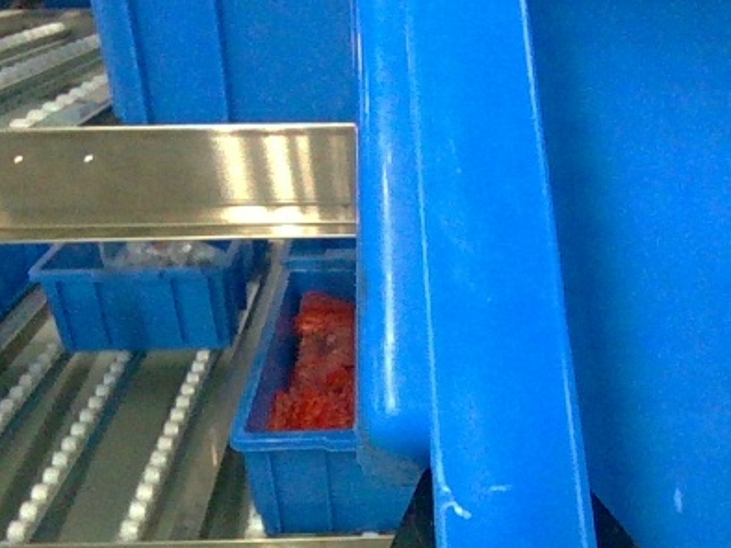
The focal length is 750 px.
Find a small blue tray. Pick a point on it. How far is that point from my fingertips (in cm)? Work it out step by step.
Where the fingertips would meet: at (492, 493), depth ≈ 10.0 cm
Small blue tray: at (141, 296), depth ≈ 134.7 cm
Forward = object depth − fingertip depth = 134.7 − 10.0 = 124.7 cm
Right of the fingertips ≈ -52.1 cm
Down from the fingertips ≈ -7.2 cm
Straight-line distance = √(forward² + right² + down²) = √(124.7² + (-52.1)² + (-7.2)²) = 135.3 cm
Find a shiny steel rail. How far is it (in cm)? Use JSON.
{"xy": [75, 179], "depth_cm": 62.9}
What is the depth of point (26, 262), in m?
1.536
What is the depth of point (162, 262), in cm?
136.9
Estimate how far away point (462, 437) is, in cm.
7.3
